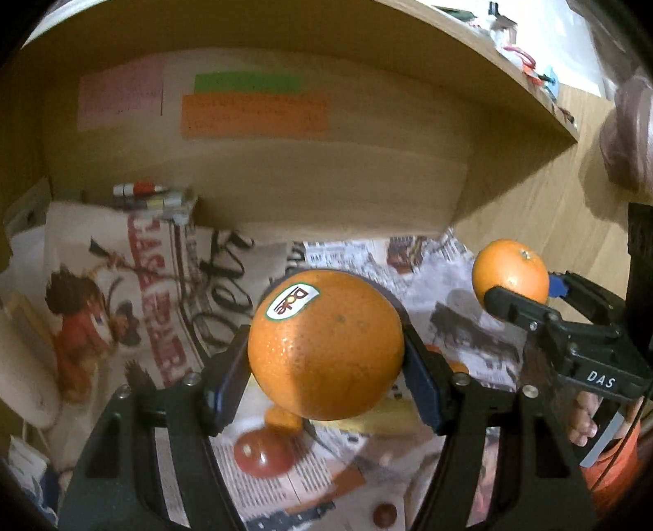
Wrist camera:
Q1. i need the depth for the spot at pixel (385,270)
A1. 44.7 centimeters

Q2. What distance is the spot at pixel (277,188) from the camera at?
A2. 35.8 centimeters

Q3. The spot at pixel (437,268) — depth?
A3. 48.4 centimeters

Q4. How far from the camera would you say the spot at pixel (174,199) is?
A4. 27.0 centimeters

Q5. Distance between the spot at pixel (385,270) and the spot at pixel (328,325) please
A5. 37.8 centimeters

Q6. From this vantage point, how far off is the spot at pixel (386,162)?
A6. 38.6 centimeters

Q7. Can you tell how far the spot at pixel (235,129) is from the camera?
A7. 28.6 centimeters

